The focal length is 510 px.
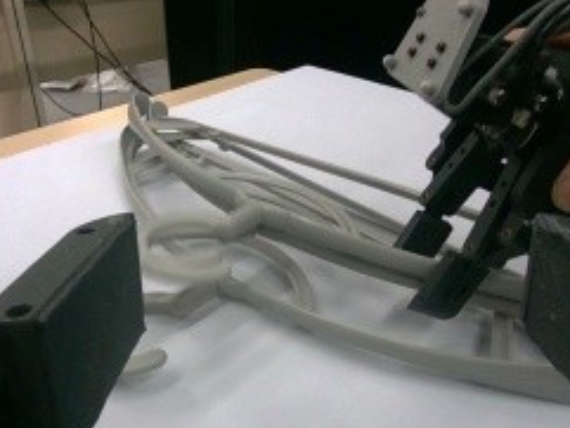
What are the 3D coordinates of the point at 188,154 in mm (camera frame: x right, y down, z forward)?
(-84, -52, 446)

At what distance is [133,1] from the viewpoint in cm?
168.4

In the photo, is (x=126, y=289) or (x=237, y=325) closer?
(x=126, y=289)

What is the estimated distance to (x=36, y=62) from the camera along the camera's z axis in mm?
1561

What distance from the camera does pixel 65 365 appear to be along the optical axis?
2.80 inches

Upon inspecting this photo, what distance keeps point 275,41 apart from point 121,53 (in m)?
0.637

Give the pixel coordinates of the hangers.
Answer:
(285, 216)

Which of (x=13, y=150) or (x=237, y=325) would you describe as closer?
(x=237, y=325)

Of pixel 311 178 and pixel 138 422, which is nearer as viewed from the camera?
pixel 138 422

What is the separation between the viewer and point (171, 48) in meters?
1.489

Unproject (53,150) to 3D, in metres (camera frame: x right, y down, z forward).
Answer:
(-0.215, -0.059, 0.474)

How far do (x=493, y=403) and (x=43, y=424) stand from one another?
23.2 centimetres

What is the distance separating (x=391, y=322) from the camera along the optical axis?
11.57 inches

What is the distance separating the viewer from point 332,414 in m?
0.239

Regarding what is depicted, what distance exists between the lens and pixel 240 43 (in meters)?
1.450

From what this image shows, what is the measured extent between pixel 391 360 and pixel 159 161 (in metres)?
0.272

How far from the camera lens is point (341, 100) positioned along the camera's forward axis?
621 millimetres

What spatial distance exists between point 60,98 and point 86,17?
646mm
